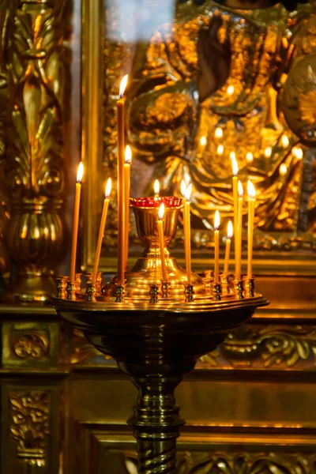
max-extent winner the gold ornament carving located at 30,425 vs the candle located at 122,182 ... the candle
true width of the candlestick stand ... 1 ft
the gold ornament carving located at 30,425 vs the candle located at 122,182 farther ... the gold ornament carving
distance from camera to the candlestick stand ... 6 ft
